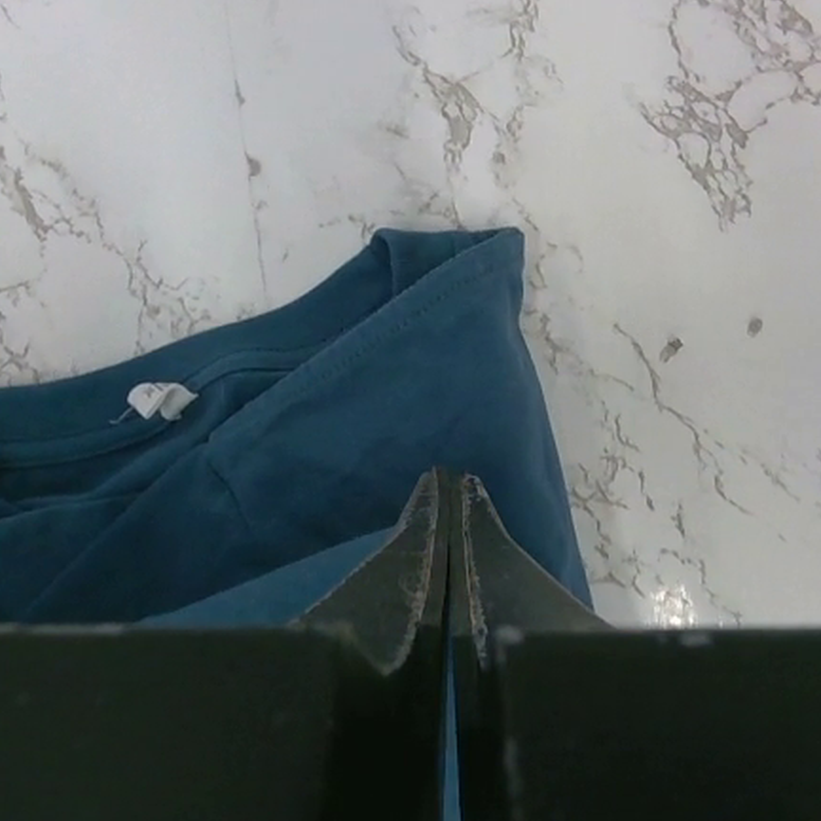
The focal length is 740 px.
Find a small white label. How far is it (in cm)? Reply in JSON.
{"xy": [164, 401], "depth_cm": 22.9}
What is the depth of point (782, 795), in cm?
2.9
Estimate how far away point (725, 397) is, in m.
0.229
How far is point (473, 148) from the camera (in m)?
0.241
